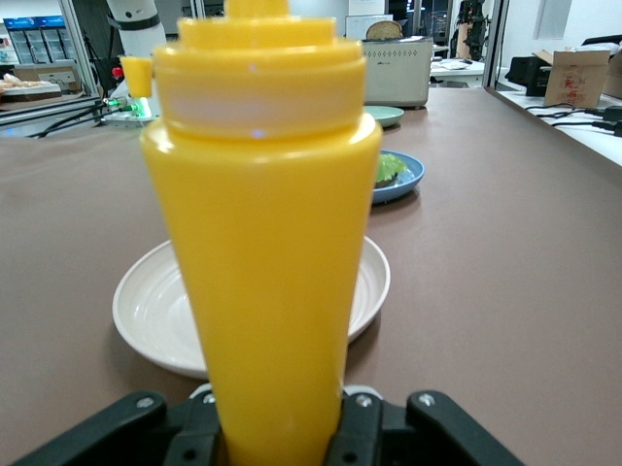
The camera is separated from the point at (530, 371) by 223 millimetres.
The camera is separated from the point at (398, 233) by 385 millimetres.
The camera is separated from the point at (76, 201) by 502 millimetres.
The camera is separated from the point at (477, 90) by 1189 millimetres.
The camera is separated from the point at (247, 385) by 89 millimetres.
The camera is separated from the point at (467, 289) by 297 millimetres.
